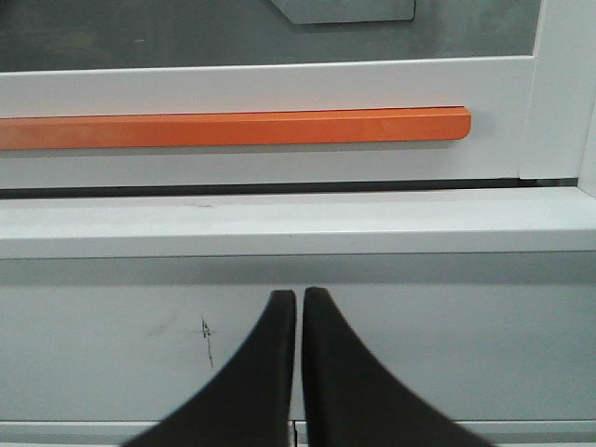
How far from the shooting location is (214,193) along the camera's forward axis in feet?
1.414

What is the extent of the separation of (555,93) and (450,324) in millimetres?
214

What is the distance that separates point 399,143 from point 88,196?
29.1cm

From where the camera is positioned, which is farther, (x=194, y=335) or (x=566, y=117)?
(x=194, y=335)

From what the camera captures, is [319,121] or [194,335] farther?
[194,335]

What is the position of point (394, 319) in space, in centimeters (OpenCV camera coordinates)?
(8.4, 10.1, 41.7)

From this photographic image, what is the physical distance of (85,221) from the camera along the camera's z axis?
0.383 metres

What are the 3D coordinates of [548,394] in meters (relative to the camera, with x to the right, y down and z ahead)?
(0.238, 0.179, 0.449)

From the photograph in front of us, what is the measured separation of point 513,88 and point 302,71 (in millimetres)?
173

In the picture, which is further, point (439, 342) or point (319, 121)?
point (439, 342)

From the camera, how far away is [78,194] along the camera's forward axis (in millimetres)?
434

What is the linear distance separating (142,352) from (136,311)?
1.80 inches

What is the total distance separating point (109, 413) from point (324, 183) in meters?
0.312

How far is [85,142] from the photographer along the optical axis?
380 mm

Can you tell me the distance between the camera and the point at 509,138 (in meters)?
0.398

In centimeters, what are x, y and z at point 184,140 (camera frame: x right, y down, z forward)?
(-9.6, -5.6, 37.9)

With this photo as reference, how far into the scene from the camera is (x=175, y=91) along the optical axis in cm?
38.4

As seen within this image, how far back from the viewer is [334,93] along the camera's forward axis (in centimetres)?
38.6

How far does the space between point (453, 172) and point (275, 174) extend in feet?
0.518

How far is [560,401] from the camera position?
0.453 m

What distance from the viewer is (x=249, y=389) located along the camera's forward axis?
0.074 meters
